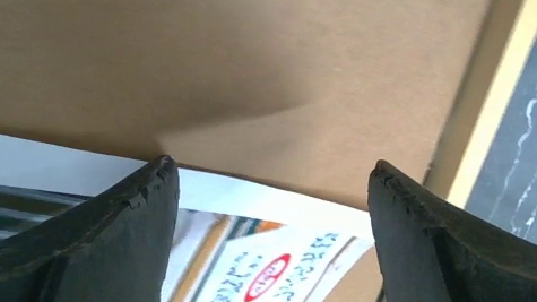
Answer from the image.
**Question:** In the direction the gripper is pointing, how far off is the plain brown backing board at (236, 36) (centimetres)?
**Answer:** 2.2 centimetres

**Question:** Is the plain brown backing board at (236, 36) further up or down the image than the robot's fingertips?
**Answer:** up

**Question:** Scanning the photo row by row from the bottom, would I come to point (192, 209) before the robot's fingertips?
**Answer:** yes

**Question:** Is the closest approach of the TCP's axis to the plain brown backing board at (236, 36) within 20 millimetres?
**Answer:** no

